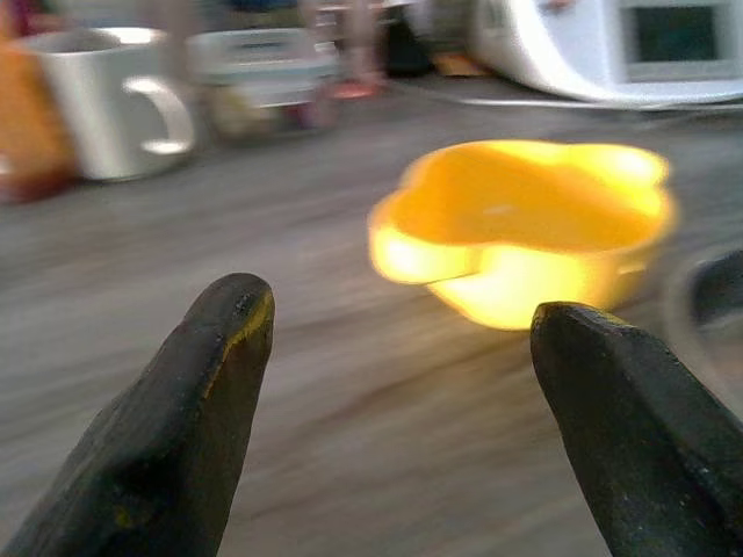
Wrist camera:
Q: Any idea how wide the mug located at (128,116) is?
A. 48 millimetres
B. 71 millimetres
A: B.
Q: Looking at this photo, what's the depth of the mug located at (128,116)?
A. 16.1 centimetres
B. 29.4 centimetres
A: B.
